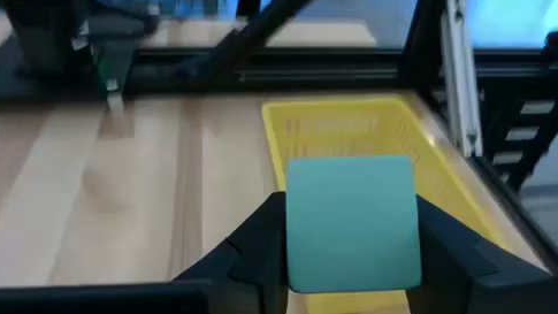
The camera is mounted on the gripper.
camera range to the spot at pixel 445,62	347 mm
distance from camera to the long cyan bar at 351,222	84 mm
the spot at pixel 146,224 z-depth	260 mm
the spot at pixel 298,10 distance from viewpoint	337 mm
the spot at pixel 46,5 camera distance	306 mm
the spot at pixel 81,54 depth (from camera)	353 mm
depth at the spot at pixel 13,119	336 mm
